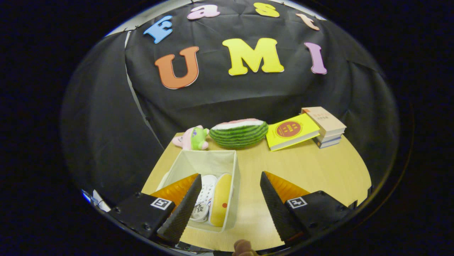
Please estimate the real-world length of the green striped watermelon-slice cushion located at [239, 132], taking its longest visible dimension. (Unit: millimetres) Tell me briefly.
278 mm, roughly.
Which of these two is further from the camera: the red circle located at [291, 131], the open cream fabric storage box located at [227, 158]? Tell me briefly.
The red circle is deeper.
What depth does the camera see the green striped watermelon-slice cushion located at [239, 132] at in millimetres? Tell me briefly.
495 mm or so.
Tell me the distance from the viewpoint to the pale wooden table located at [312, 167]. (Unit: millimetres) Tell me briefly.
375 mm.
